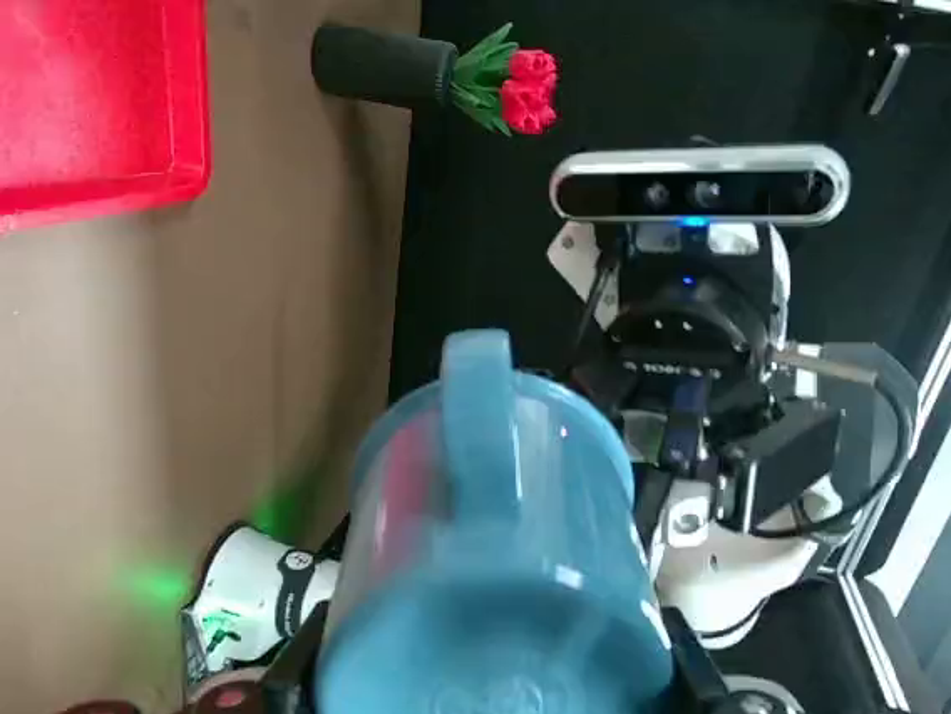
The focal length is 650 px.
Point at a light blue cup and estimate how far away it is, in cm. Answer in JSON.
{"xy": [496, 666], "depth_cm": 11.6}
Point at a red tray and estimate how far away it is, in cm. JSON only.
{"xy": [102, 76], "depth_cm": 56.6}
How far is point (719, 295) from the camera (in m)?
0.26
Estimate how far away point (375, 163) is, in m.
1.19
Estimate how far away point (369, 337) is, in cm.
135.0
